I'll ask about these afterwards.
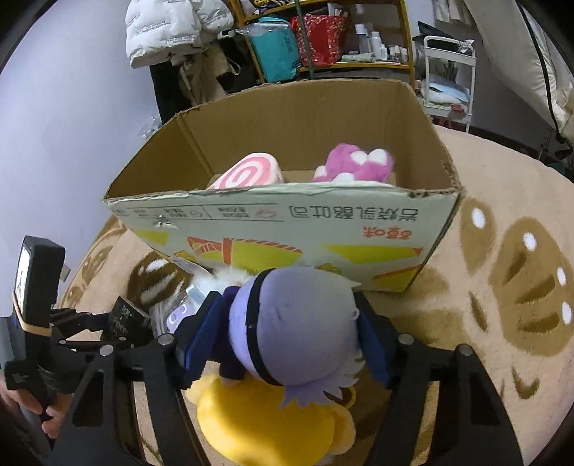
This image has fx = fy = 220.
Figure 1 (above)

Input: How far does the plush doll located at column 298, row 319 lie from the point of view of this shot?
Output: 8.7 centimetres
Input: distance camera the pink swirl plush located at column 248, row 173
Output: 18.8 centimetres
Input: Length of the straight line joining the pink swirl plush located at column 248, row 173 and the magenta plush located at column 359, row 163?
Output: 9.6 centimetres
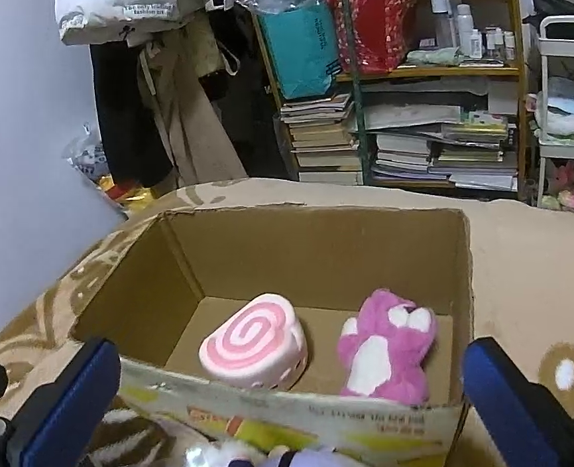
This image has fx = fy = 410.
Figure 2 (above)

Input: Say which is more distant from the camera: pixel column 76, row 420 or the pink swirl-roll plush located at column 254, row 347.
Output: the pink swirl-roll plush located at column 254, row 347
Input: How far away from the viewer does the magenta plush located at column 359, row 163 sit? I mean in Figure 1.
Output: 16.6 centimetres
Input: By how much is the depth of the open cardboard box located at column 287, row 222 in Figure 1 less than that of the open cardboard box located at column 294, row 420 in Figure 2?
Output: 9.3 centimetres
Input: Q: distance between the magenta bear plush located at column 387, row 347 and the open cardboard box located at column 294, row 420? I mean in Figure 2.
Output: 8.8 centimetres
